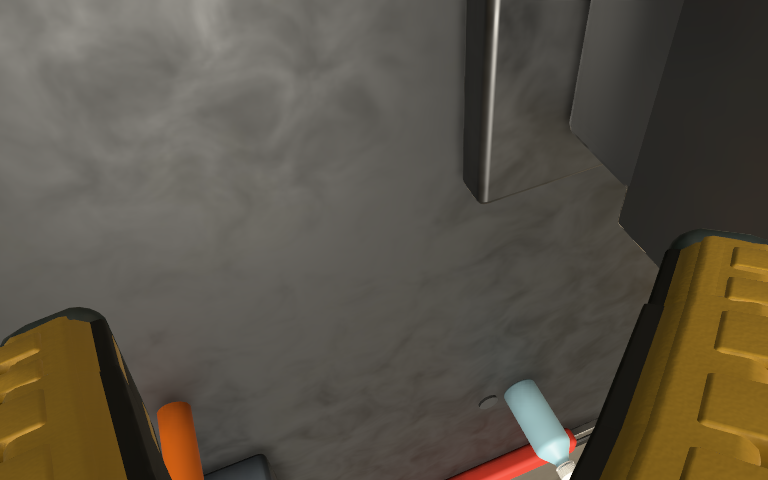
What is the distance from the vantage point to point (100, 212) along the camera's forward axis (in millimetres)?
437

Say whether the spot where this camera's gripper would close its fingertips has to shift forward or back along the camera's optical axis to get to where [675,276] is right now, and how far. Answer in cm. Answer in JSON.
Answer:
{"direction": "back", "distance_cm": 1.9}

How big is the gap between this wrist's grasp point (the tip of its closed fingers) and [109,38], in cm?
32.1

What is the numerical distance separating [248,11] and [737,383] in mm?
364

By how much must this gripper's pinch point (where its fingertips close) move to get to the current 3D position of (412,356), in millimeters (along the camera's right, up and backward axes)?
(33, -118, -615)

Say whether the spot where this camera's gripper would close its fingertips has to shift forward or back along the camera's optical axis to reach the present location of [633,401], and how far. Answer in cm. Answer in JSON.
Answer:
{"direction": "back", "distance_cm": 4.0}

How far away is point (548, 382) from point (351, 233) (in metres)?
0.52

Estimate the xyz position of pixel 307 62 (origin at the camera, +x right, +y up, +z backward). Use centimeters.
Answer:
(-5.2, 12.0, -41.5)

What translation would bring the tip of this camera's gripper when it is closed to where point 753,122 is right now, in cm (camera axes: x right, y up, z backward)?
(18.7, 8.0, -19.6)

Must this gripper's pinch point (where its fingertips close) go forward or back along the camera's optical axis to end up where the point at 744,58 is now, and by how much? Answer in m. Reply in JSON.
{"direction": "forward", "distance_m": 0.189}

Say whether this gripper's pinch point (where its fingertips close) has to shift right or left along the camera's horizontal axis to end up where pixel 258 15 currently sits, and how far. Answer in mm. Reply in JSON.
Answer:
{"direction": "left", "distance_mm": 78}

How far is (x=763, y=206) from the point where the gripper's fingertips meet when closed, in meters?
0.29

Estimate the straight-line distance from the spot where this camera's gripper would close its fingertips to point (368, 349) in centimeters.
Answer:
57.9

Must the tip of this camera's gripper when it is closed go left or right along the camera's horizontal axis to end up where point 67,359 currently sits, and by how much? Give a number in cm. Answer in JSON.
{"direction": "left", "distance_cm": 5.1}

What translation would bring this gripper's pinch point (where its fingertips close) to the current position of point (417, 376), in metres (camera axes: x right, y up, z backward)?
(0.041, -0.150, -0.653)

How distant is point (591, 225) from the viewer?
2.223 feet

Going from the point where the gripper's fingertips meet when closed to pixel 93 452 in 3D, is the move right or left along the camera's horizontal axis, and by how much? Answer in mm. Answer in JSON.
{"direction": "left", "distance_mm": 38}

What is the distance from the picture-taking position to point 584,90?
44.5cm

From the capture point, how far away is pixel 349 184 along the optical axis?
0.51 meters
